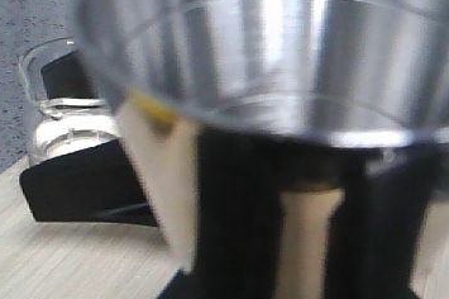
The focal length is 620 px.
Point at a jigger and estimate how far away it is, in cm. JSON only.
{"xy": [316, 89], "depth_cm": 11.3}
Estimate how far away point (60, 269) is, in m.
0.234
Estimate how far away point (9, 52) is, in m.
0.388
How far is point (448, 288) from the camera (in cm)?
25.9
